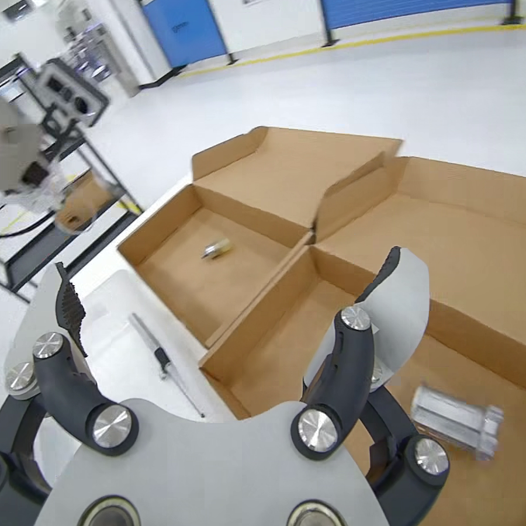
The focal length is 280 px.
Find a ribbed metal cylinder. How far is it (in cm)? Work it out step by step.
Position in the image: (452, 418)
Edge pixels: (410, 410), (497, 436)
Apparent span = sqrt((497 - 410)**2 + (436 - 410)**2) = 91 px
Actual span ~ 6.8 cm
Depth = focal length * actual span / apparent span = 280 * 6.8 / 91 = 20.9 cm
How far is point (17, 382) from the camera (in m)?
0.069
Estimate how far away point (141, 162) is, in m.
2.577
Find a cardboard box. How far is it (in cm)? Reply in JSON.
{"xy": [511, 286], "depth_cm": 26.1}
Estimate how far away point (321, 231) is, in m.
0.382
